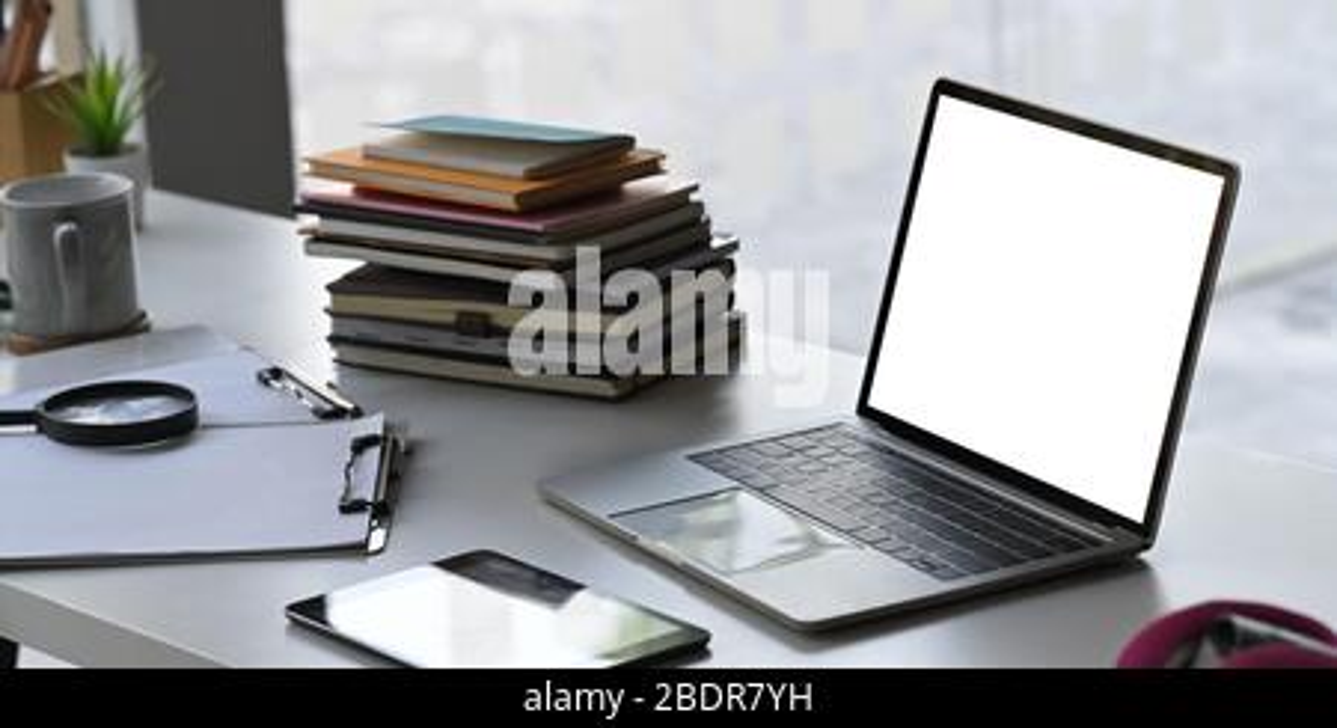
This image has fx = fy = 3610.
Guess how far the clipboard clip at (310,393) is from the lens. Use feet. About 6.5 feet.
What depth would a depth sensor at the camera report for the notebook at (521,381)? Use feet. It's roughly 6.6 feet from the lens.
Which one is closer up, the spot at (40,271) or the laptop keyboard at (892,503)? The nearer one is the laptop keyboard at (892,503).
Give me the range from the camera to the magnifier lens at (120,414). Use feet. 6.4 feet or so.
